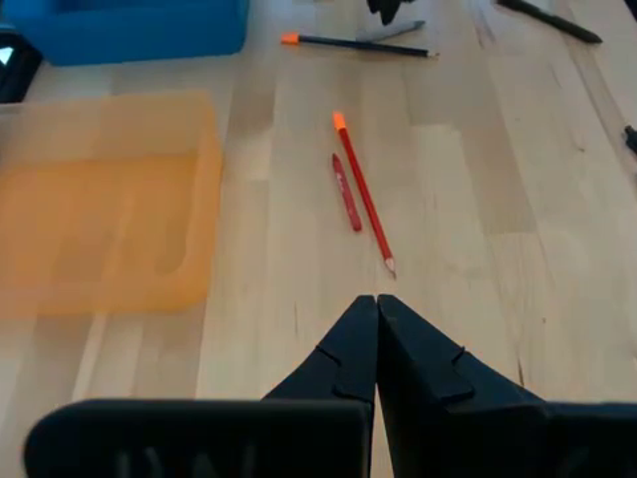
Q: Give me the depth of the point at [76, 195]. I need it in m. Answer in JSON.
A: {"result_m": 0.426}
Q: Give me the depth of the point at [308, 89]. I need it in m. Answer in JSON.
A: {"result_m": 0.473}
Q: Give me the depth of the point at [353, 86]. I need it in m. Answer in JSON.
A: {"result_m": 0.468}
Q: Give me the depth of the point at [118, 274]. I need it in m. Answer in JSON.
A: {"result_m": 0.378}
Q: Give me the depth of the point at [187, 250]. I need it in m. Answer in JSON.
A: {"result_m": 0.309}
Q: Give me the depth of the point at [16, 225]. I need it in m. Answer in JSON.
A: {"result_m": 0.414}
